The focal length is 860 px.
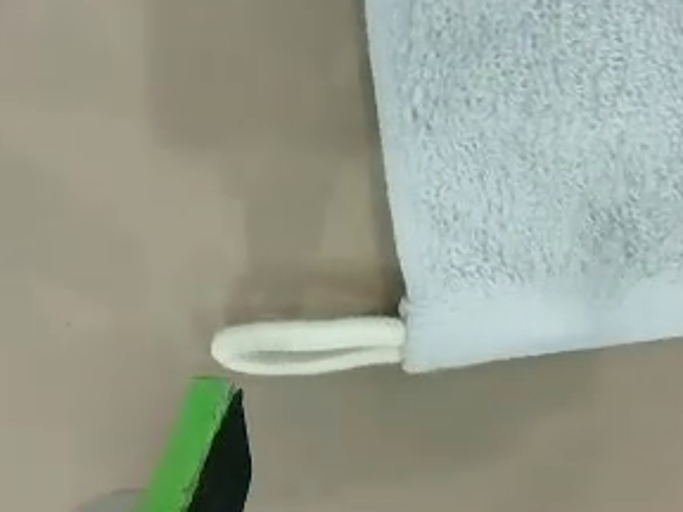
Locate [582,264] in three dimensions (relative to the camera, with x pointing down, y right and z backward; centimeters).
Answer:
(0.2, 4.5, -15.8)

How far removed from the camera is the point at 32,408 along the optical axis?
18.4 cm

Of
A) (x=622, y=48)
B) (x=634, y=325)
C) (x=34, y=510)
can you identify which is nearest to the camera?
(x=622, y=48)

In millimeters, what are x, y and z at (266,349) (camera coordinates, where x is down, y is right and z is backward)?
(18, -15, -167)

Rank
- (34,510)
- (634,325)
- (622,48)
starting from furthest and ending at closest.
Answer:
(34,510) → (634,325) → (622,48)

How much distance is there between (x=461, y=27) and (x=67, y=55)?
2.68 inches

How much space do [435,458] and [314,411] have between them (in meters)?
0.029

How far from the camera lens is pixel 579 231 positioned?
0.505 feet

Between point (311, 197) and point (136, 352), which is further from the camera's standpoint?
point (136, 352)

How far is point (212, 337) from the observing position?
0.559 ft

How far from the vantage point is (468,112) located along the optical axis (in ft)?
0.473

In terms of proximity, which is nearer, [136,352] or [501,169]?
[501,169]

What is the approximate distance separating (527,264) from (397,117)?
0.126ft

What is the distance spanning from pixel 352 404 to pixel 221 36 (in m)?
0.080

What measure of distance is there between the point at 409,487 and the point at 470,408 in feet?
0.086

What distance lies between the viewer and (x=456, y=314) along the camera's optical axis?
0.537 ft

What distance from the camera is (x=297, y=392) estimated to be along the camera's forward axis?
0.176m

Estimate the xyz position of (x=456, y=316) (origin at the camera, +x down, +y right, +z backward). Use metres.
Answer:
(0.012, 0.022, -0.164)

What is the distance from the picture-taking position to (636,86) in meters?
0.138

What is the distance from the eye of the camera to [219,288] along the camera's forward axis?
164 millimetres

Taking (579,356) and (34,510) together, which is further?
(34,510)

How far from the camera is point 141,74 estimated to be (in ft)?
0.471

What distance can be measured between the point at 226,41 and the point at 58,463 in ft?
0.362
